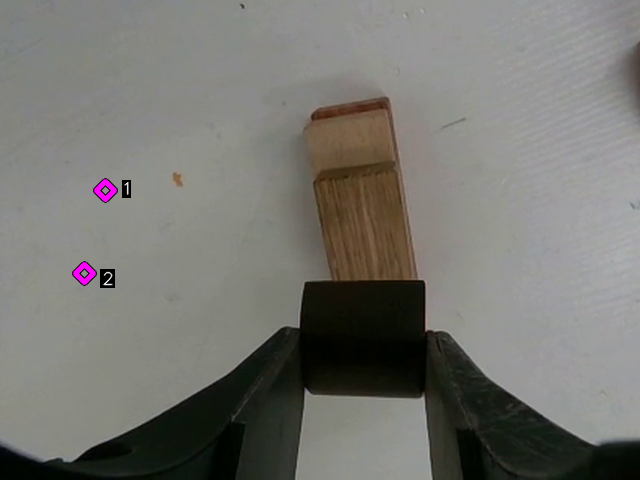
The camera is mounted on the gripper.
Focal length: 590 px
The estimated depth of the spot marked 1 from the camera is twenty-seven centimetres.
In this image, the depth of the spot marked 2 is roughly twenty-eight centimetres.
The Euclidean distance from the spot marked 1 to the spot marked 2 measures four centimetres.
